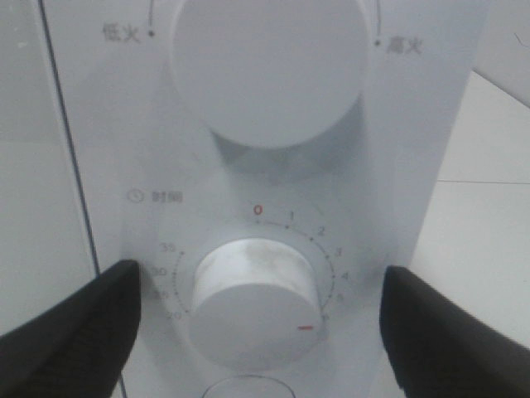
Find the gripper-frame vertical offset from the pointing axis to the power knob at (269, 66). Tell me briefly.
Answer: Roughly 6.5 centimetres up.
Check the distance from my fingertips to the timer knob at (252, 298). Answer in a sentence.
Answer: The fingertips are 1.7 centimetres from the timer knob at (252, 298).
